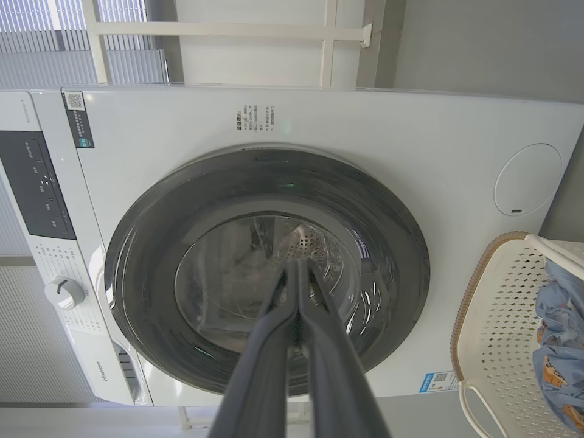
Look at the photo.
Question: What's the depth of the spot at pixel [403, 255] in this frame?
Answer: ~0.399 m

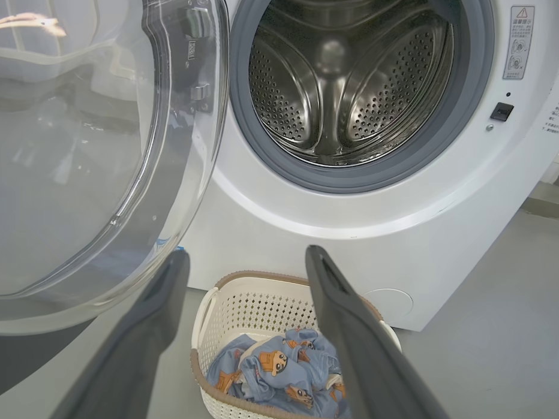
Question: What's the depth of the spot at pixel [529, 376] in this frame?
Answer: ~0.584 m

